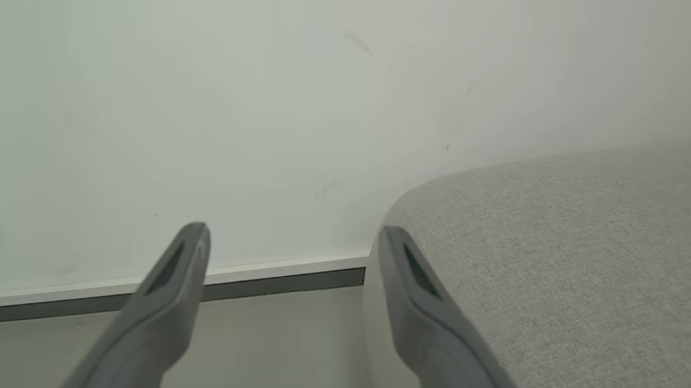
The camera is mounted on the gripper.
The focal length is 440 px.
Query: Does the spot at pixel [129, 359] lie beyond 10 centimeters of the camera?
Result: No
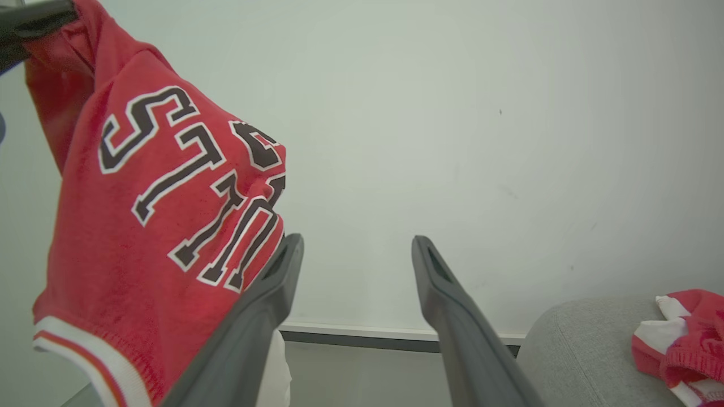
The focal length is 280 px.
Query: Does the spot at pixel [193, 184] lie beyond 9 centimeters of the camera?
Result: Yes
